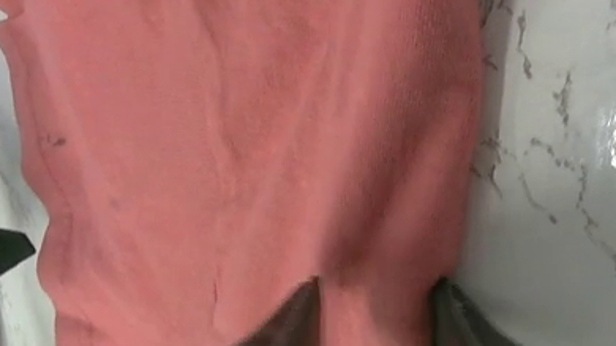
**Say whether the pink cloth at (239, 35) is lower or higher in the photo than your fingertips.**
Higher

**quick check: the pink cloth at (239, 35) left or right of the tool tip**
Left

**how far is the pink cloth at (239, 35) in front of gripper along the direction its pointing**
68mm

